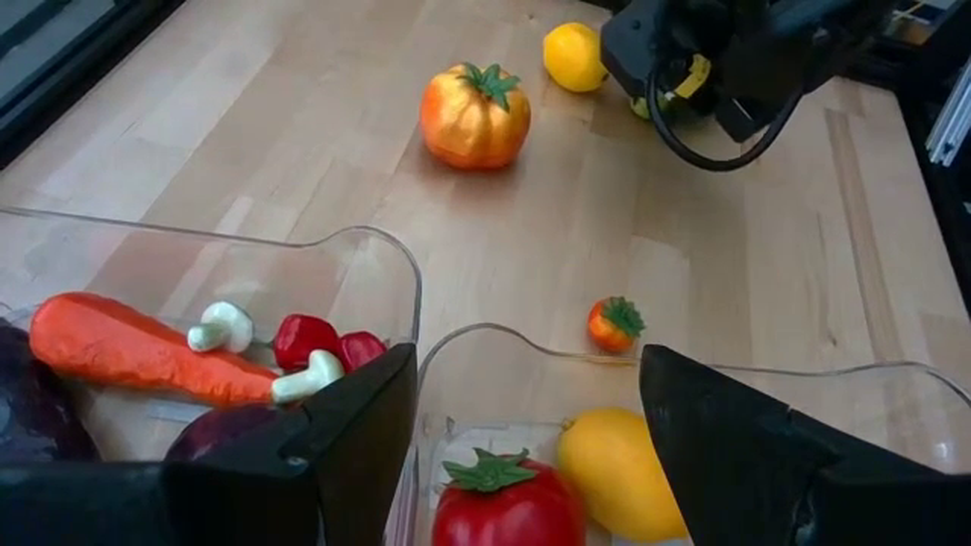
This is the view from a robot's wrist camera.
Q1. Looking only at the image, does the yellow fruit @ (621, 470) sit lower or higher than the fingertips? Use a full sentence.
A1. In the image, the yellow fruit @ (621, 470) appears lower than the fingertips.

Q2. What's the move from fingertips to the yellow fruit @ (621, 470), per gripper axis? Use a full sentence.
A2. Shift 2.1 in to the right, 4.4 in down and 3.7 in forward.

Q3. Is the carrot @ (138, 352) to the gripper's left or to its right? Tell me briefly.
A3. For the carrot @ (138, 352), it's left.

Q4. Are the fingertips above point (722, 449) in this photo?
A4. Yes.

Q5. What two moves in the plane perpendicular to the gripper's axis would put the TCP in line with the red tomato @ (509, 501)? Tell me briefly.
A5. Go 0.1 in to the left and 4.0 in down.

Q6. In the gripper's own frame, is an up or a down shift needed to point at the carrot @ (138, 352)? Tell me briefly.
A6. The gripper should go down.

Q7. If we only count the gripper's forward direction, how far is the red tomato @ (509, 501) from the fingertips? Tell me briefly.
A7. 2.4 in ahead.

